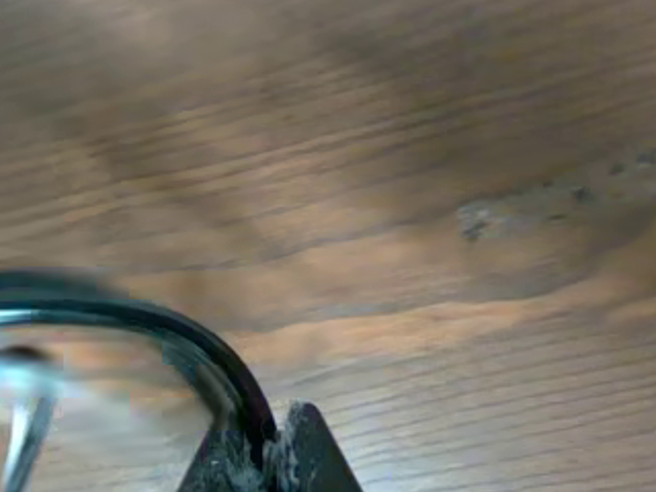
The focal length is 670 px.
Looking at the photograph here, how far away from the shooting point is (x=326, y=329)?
24.8 cm

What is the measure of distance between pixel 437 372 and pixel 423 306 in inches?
0.93

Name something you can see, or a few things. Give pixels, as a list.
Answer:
- black cable (119, 310)

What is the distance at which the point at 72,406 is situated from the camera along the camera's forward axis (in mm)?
252

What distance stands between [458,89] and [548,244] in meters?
0.066

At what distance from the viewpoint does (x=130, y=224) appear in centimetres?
26.1

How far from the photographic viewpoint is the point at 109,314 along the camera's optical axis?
0.256 metres

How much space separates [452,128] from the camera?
9.99 inches

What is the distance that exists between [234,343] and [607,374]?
131 mm

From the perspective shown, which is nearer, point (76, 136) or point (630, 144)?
point (630, 144)

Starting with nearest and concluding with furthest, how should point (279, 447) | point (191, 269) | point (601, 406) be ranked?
point (279, 447) → point (601, 406) → point (191, 269)

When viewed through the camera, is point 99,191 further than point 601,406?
Yes

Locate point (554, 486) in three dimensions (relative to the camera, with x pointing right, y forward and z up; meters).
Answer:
(0.076, 0.234, -0.081)

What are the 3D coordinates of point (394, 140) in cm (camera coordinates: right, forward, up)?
(2.4, 25.5, 4.0)

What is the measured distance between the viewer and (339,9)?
0.869ft

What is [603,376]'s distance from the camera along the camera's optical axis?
0.237 m

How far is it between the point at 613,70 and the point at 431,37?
0.216ft

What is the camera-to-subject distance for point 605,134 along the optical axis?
9.78 inches
